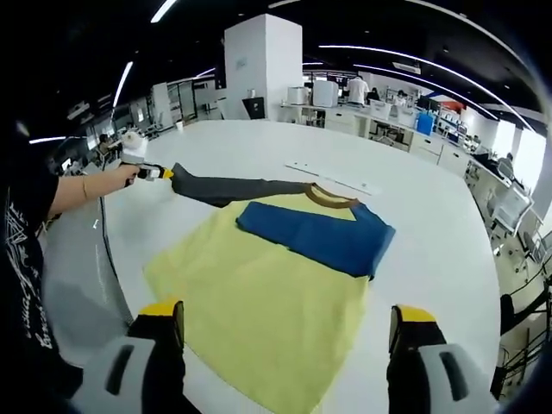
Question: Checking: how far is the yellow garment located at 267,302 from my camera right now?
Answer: around 9.4 inches

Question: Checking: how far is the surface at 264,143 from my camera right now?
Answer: around 30.2 inches

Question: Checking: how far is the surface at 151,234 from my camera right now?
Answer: around 13.4 inches

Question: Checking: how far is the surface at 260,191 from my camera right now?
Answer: around 17.5 inches

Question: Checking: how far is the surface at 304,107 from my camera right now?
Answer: around 85.9 inches

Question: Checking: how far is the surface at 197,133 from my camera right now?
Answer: around 43.4 inches

